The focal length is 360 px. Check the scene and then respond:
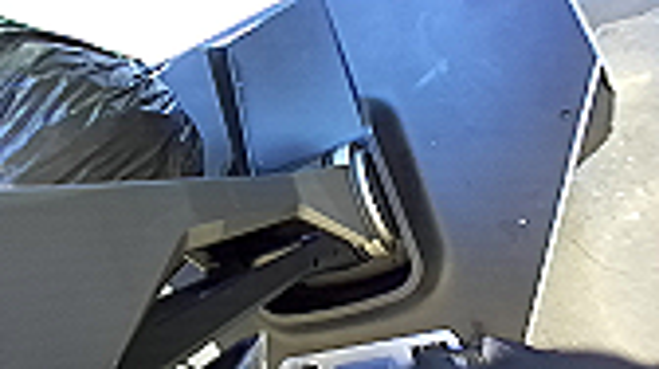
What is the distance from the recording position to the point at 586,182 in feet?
1.936

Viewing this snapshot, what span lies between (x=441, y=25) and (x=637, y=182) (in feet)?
1.446

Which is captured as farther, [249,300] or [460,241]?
[460,241]

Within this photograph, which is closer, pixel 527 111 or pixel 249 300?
pixel 249 300

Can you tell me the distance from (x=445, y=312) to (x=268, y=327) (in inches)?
8.34

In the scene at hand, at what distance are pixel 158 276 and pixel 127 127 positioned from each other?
17.0cm

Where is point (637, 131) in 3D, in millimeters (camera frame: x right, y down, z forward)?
(490, -84, 562)

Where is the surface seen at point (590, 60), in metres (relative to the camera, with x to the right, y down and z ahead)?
(0.241, -0.114, 0.326)

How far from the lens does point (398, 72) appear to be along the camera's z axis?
403 mm

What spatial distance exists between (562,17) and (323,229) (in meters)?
0.304

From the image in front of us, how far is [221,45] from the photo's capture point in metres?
0.550

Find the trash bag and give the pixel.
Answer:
[88, 111]

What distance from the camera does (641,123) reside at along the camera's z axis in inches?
22.08

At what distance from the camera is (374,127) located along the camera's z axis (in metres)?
0.404

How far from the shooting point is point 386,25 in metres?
0.415

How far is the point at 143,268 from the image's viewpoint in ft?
0.433

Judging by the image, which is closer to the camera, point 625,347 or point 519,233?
point 519,233

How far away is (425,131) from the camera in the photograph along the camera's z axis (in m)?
0.381
